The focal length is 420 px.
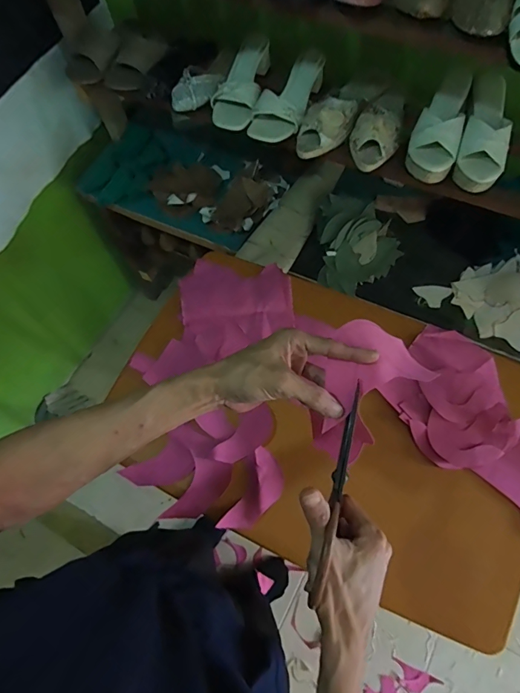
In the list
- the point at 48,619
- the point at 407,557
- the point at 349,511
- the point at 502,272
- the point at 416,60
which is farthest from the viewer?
the point at 502,272

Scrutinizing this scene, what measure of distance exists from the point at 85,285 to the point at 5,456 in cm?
111.6

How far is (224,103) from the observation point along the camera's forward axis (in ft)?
2.77

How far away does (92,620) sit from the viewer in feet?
0.98

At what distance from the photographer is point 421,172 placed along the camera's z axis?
74.0cm

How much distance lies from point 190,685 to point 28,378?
4.067 ft

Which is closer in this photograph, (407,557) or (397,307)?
(407,557)

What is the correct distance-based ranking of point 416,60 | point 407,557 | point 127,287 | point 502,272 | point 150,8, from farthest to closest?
point 127,287, point 150,8, point 502,272, point 416,60, point 407,557

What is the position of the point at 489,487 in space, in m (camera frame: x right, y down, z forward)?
(0.377, 0.231, 0.692)

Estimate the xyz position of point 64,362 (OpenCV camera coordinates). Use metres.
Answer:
(-0.676, 0.055, 1.455)

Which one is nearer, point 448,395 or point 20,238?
point 448,395

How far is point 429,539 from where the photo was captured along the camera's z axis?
2.244 feet

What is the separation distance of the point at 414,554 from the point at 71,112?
1.26 m

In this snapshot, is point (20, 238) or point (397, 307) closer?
point (397, 307)

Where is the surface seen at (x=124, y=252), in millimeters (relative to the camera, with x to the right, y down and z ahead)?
(-462, -320, 1432)

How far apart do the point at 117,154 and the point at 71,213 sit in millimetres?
214

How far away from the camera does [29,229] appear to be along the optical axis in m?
1.11

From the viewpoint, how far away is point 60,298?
1325mm

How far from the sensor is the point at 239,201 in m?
1.04

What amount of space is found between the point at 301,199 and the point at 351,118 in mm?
238

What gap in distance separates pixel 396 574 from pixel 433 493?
141mm

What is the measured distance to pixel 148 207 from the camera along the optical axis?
110.0 cm

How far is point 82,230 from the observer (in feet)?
4.20
